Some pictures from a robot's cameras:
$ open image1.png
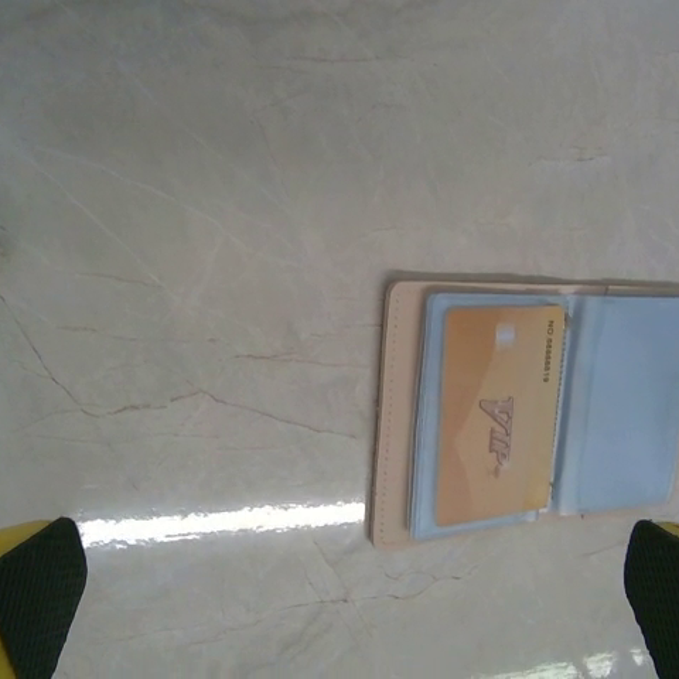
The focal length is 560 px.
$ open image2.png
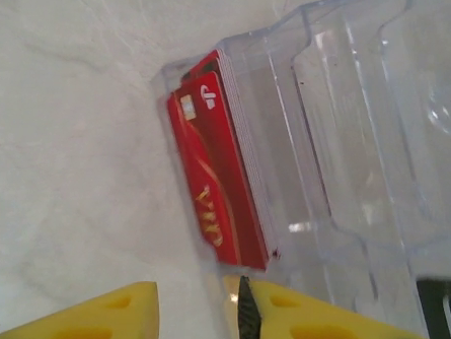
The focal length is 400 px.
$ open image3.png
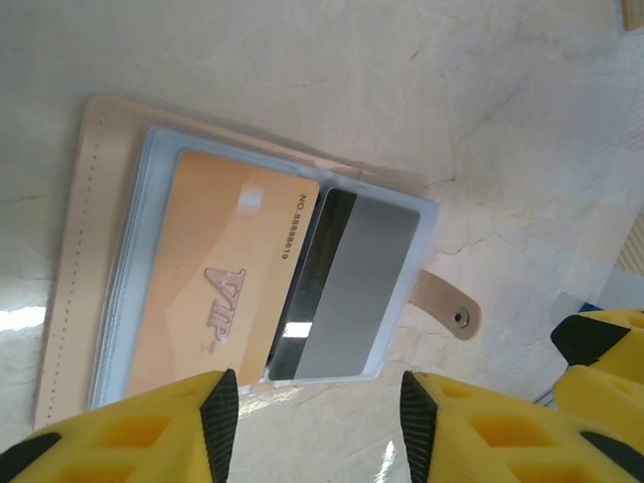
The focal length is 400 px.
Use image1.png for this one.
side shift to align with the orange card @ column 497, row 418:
right 57 mm
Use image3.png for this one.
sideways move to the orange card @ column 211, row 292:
left 36 mm
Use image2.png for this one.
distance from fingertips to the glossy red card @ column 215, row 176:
89 mm
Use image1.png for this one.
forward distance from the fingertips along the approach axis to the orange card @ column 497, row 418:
113 mm
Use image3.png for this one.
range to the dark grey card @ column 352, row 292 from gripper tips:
90 mm
